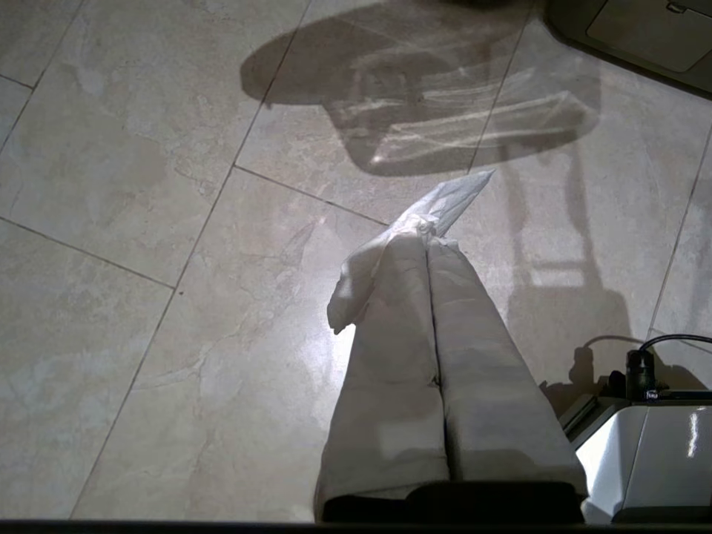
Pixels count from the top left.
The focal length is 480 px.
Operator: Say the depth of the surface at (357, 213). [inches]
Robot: about 30.4 inches
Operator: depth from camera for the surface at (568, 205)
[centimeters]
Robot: about 75.9 centimeters
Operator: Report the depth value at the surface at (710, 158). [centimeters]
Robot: about 75.9 centimeters
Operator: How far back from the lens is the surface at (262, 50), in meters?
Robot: about 0.814 meters
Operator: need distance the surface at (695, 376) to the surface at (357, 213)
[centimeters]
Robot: about 58.0 centimeters
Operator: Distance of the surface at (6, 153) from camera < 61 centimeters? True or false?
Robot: false
